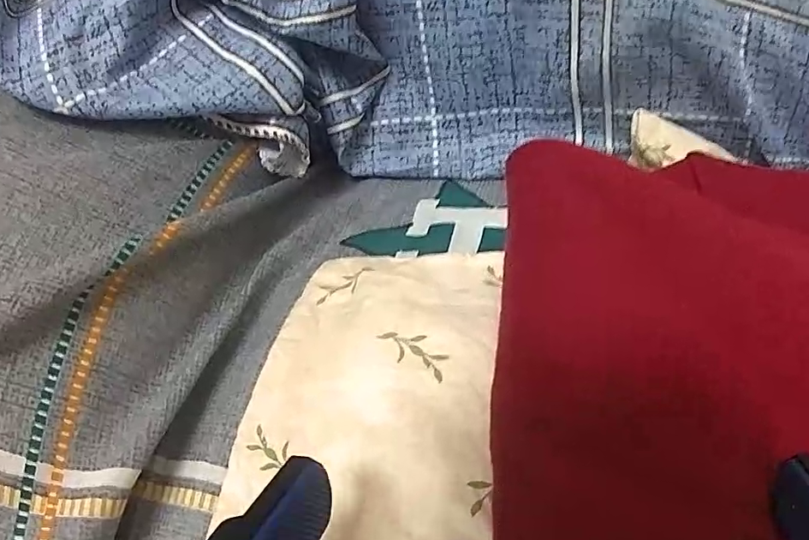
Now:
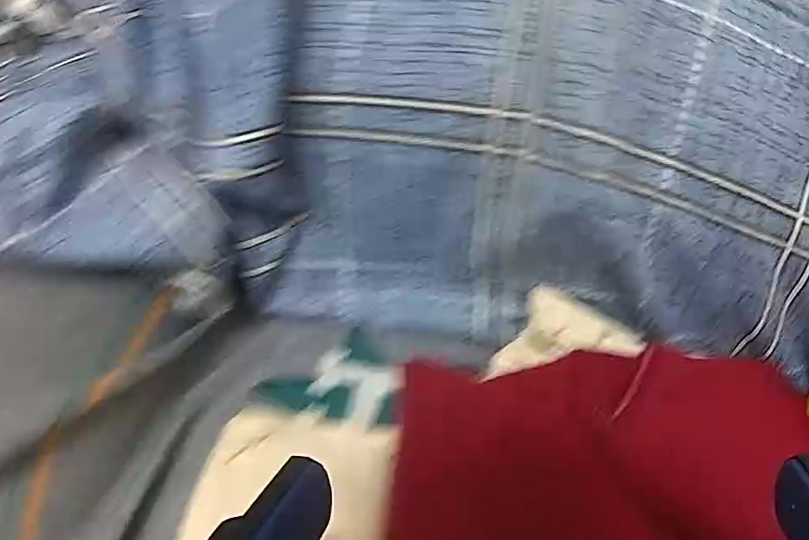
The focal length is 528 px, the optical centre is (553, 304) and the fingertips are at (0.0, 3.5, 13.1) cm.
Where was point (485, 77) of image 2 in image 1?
out of view
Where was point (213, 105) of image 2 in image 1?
out of view
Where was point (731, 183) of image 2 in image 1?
out of view
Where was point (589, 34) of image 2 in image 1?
out of view
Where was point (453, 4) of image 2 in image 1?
out of view
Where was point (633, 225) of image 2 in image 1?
[727, 28]
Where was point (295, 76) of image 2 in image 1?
out of view
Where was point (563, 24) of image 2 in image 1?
out of view
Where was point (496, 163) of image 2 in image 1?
out of view
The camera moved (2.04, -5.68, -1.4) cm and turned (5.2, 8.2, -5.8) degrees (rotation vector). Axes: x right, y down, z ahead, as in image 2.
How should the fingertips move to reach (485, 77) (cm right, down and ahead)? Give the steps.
In image 1: out of view, so can't triangulate
Depth by eye ≈ 20.6 cm
Right of the camera ≈ -2.9 cm
Down from the camera ≈ -9.5 cm
From the fingertips = (right, down, depth) − fingertips = (-2.9, -9.5, 20.6) − (0.0, 3.5, 13.1) = (-2.9, -13.0, 7.5) cm
Between the fingers? no
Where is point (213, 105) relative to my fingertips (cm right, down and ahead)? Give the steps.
In image 1: out of view, so can't triangulate
Depth by eye ≈ 17.9 cm
Right of the camera ≈ -14.5 cm
Down from the camera ≈ -8.5 cm
From the fingertips = (right, down, depth) − fingertips = (-14.5, -8.5, 17.9) − (0.0, 3.5, 13.1) = (-14.5, -12.0, 4.8) cm
Between the fingers? no
